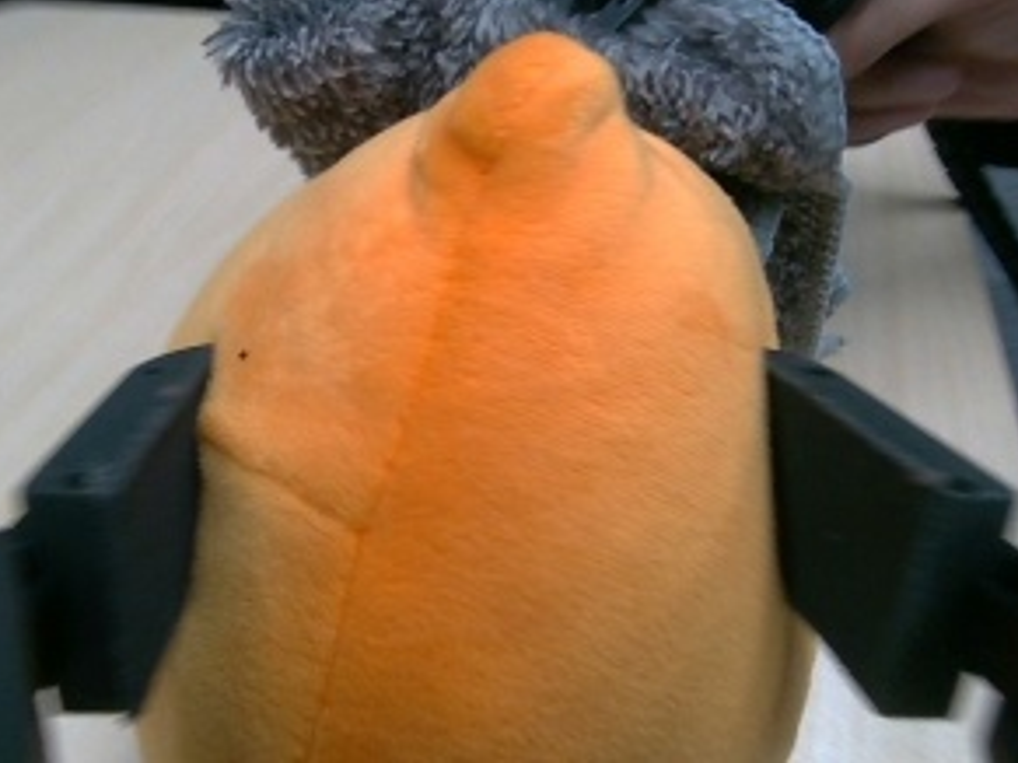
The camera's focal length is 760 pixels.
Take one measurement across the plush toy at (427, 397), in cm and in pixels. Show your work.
Real size: about 6.2 cm
Opposite edges: (208, 397), (764, 397)
Size in pixels = 764 - 208 = 556 px
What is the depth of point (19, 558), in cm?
6.3
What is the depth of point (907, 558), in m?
0.067
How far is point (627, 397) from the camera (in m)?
0.077
